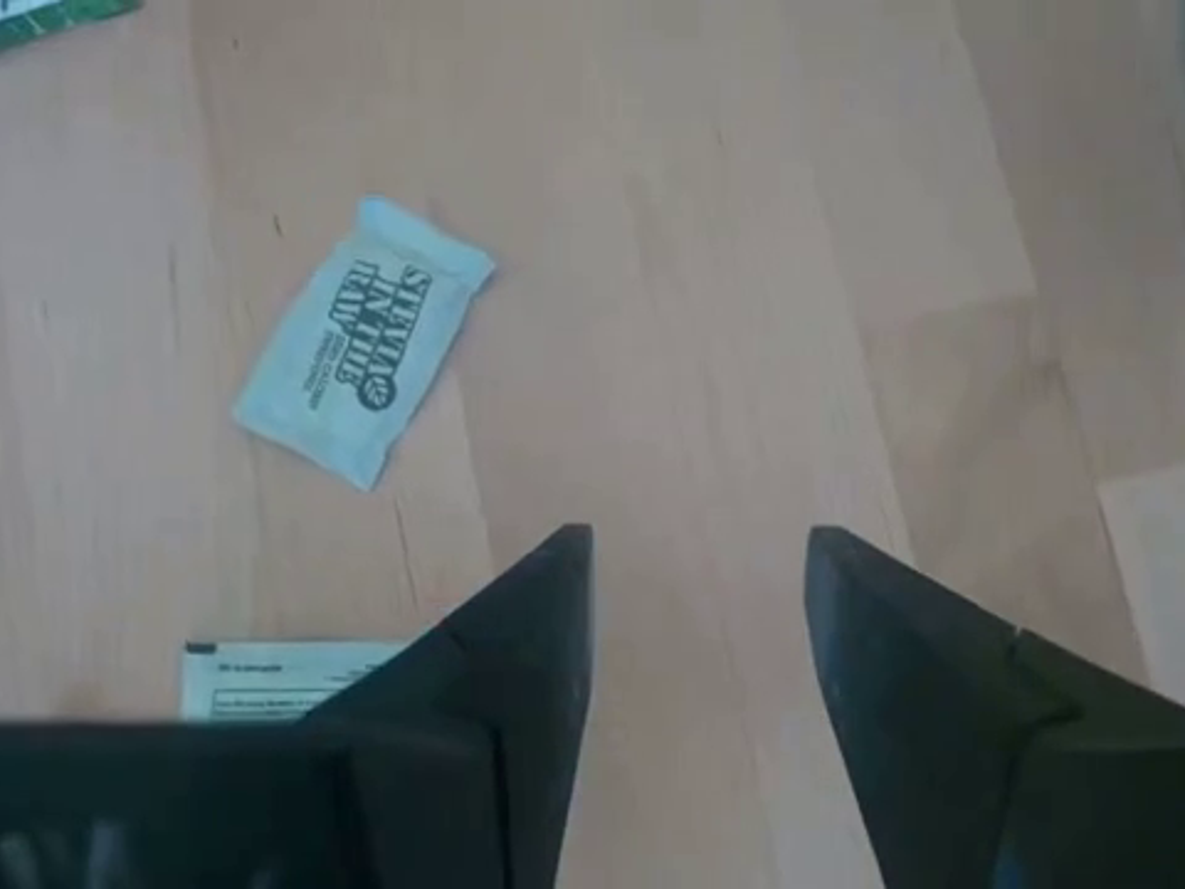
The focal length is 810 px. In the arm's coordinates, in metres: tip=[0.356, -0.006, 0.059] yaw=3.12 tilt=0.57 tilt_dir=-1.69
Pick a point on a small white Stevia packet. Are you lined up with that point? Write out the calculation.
Small white Stevia packet: pixel (361, 342)
Where the gripper would land: (649, 590)
Error right in the image ≈ -0.063 m
Error up in the image ≈ 0.053 m
Image right, in the arm's axes = (cos(yaw), sin(yaw)) = (cos(3.12), sin(3.12)) = (-1.000, 0.022)
Image up, in the arm's axes = (-sin(yaw), cos(yaw)) = (-0.022, -1.000)
Move = error right × image right + error up × image up = -0.063 × (-1.000, 0.022) + 0.053 × (-0.022, -1.000) = (0.062, -0.054) m
Target = tip + move = (0.356, -0.006) + (0.062, -0.054) = (0.418, -0.060) m
Length of the move = √(0.062² + (-0.054)²) = 0.082 m
Lined up (within 0.02 m)? 0.082 ≥ 0.02, so no
